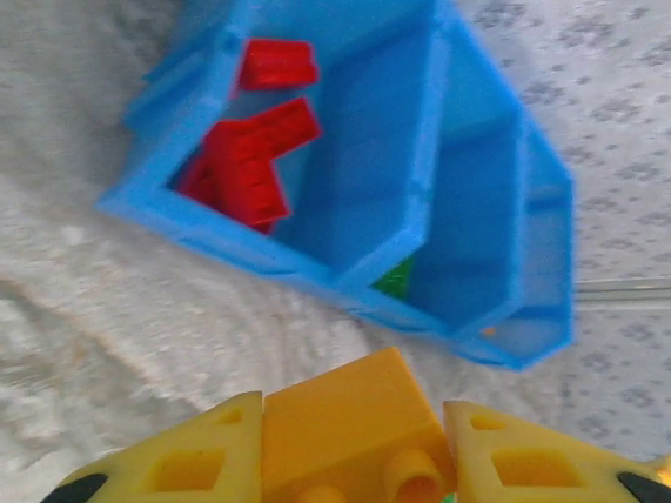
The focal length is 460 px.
Say the depth of the orange lego seen at column 348, row 435. Round it. That's 7cm.
Looking at this photo, what's the depth of the surface at column 256, row 185? Round it. That's 28cm.
How much distance separates the camera from the surface at column 669, row 239? Round it. About 69cm from the camera.
